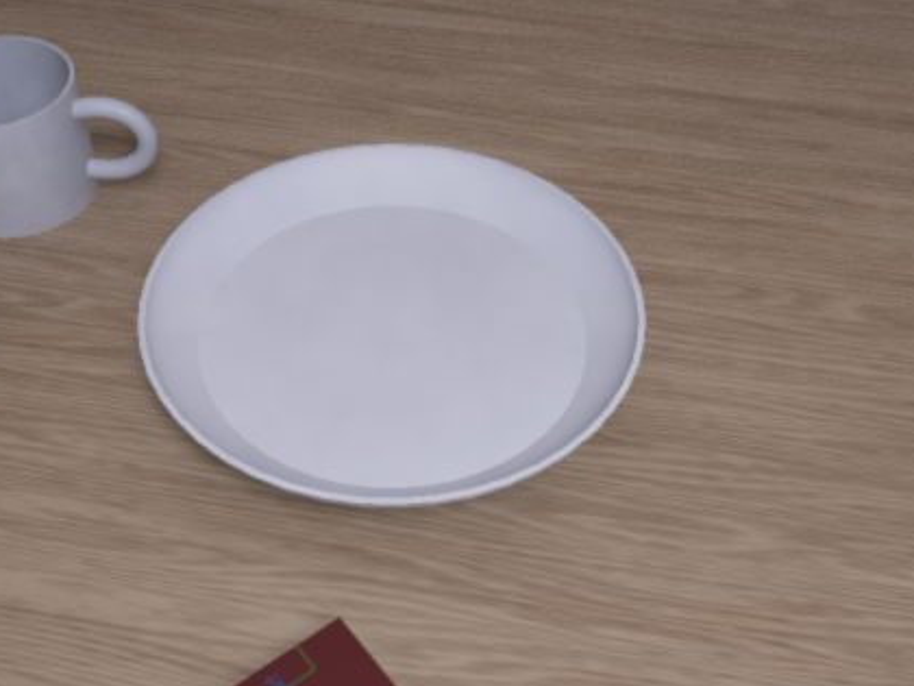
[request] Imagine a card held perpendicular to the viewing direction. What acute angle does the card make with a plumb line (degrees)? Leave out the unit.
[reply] 47
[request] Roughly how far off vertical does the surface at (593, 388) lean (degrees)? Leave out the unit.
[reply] 53
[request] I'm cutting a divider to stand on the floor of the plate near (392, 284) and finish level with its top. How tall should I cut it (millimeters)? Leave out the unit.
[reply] 21
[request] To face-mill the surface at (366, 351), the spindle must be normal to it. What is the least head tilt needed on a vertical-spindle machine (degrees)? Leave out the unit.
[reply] 0
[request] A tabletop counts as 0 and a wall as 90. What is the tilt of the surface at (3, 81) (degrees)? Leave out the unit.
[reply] 90
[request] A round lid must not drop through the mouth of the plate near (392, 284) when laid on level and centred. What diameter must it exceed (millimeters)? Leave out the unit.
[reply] 209
